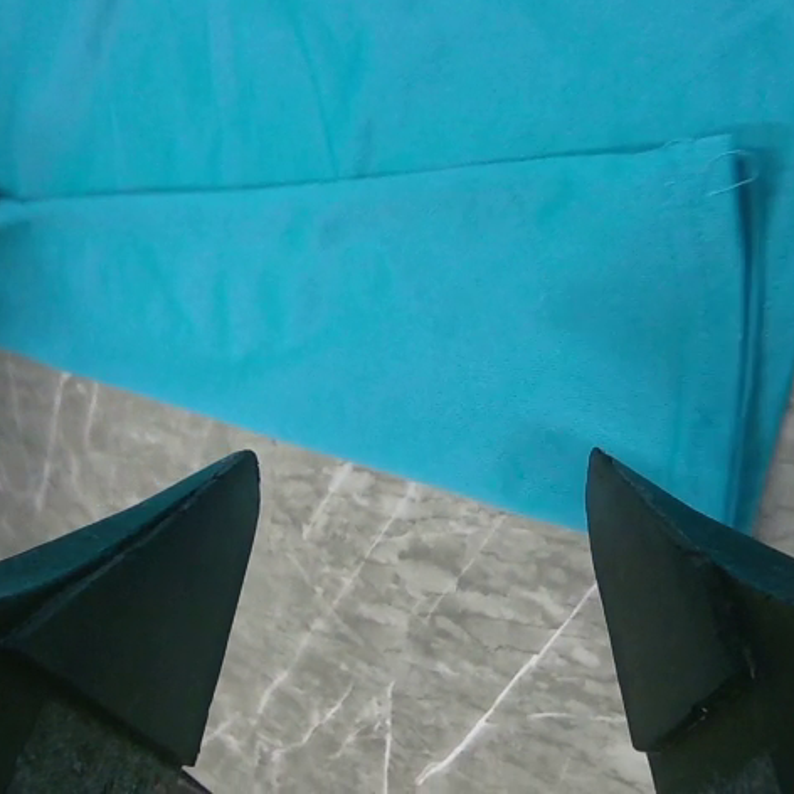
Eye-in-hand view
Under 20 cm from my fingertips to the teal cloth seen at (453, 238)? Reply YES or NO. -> YES
